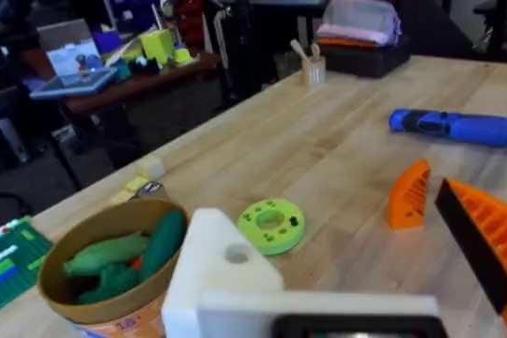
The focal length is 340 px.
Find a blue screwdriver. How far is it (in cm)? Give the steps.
Pixel: (457, 127)
Opposite edges: (455, 141), (458, 113)
Span in pixels = sqrt((458 - 455)^2 + (141 - 113)^2) = 28 px
True span: about 4.7 cm
Distance = focal length * true span / span in pixels = 340 * 4.7 / 28 = 57.1 cm
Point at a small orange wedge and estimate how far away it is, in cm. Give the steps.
Pixel: (410, 192)
Opposite edges: (390, 191), (425, 197)
Span in pixels = sqrt((425 - 390)^2 + (197 - 191)^2) = 36 px
True span: about 4.2 cm
Distance = focal length * true span / span in pixels = 340 * 4.2 / 36 = 39.7 cm
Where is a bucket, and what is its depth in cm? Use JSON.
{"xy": [115, 258], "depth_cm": 36.4}
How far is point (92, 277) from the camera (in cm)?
36.5
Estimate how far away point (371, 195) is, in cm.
50.4
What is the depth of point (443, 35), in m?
1.679
